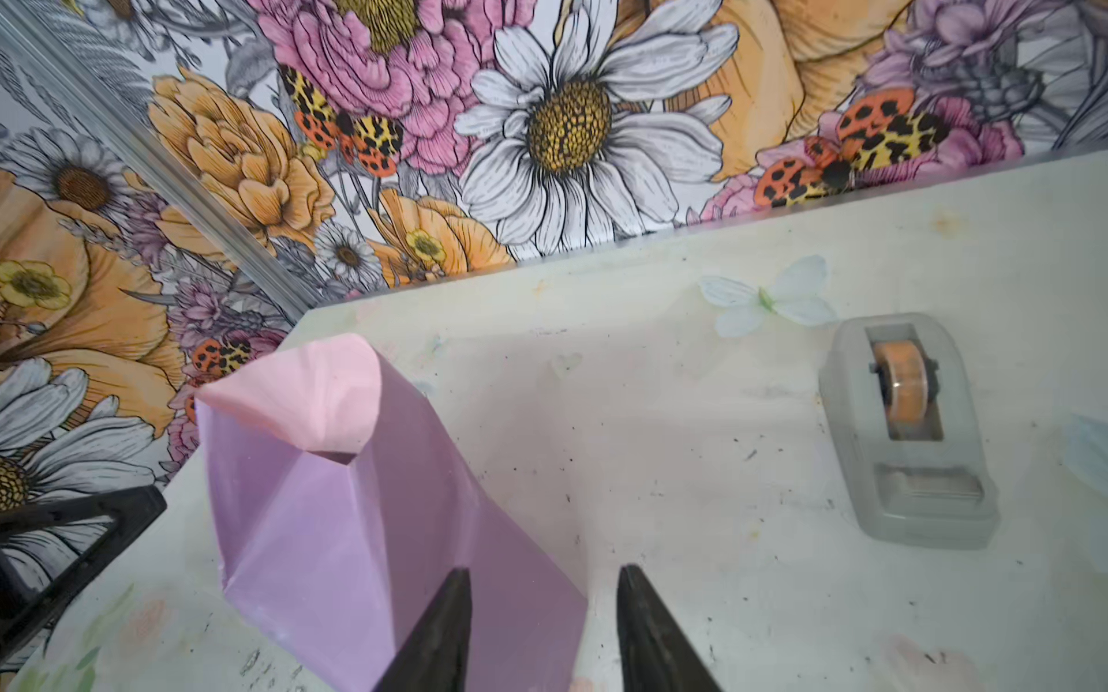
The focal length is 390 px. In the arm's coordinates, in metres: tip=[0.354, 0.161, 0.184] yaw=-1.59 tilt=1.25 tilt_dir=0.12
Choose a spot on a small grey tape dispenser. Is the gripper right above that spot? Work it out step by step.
Small grey tape dispenser: at (921, 488)
Spot straight below the gripper: (665, 682)
Offset right in the picture ≈ 0.144 m
Offset up in the picture ≈ 0.060 m
Picture right, in the arm's axes = (cos(yaw), sin(yaw)) = (cos(-1.59), sin(-1.59)) = (-0.019, -1.000)
Picture up, in the arm's axes = (-sin(yaw), cos(yaw)) = (1.000, -0.019)
Move = offset right * picture right + offset up * picture up = 0.144 * (-0.019, -1.000) + 0.060 * (1.000, -0.019) = (0.057, -0.145) m
Goal = tip + move = (0.354, 0.161) + (0.057, -0.145) = (0.411, 0.016) m
Length of the move = sqrt(0.057^2 + (-0.145)^2) = 0.156 m
Lined up (within 0.02 m)? 0.156 >= 0.02, so no
